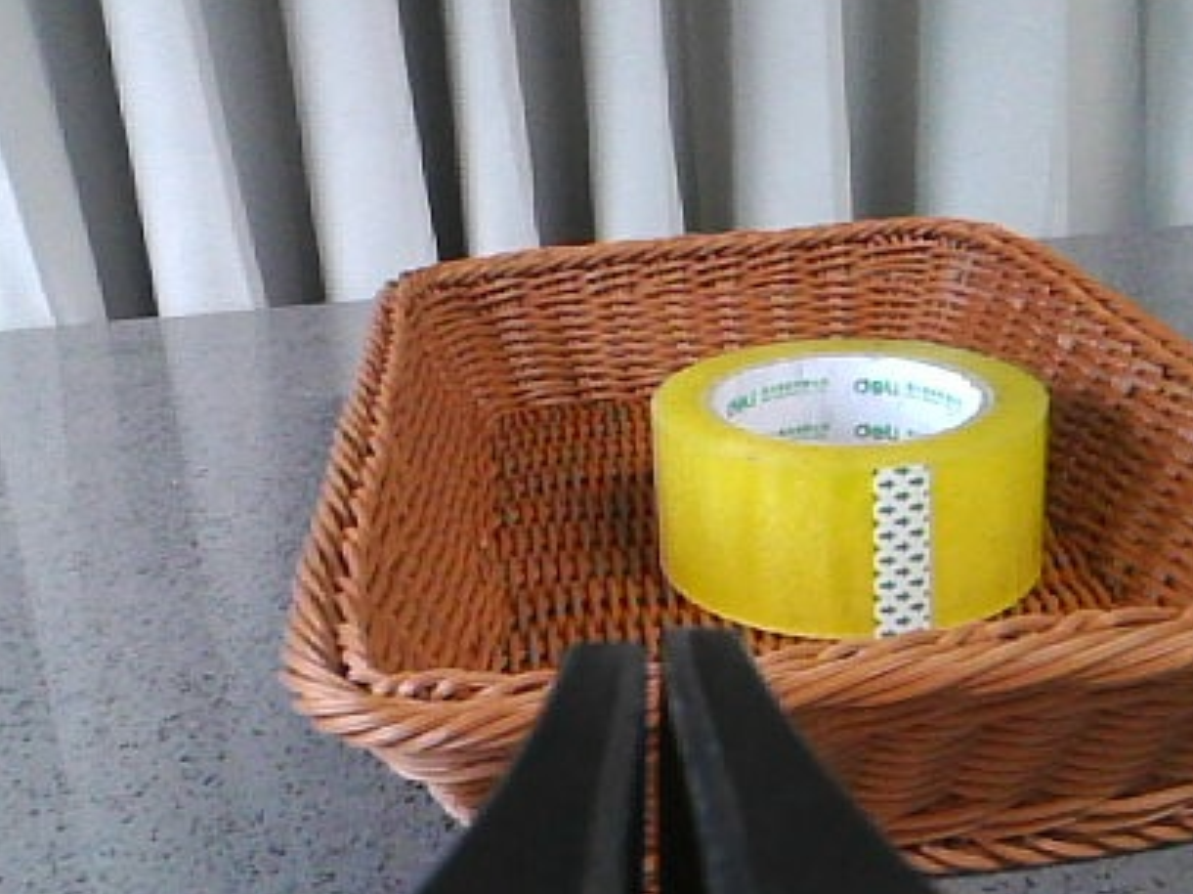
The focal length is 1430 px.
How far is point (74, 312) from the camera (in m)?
0.742
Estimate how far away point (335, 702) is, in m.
0.247
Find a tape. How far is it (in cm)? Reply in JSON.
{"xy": [848, 485], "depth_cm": 35.1}
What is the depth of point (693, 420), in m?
0.386
